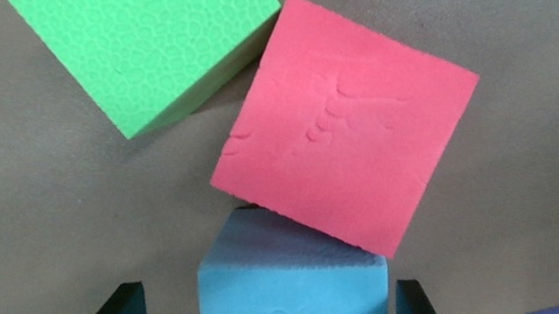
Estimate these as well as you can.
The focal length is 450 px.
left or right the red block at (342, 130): right
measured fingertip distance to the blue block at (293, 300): 25 millimetres
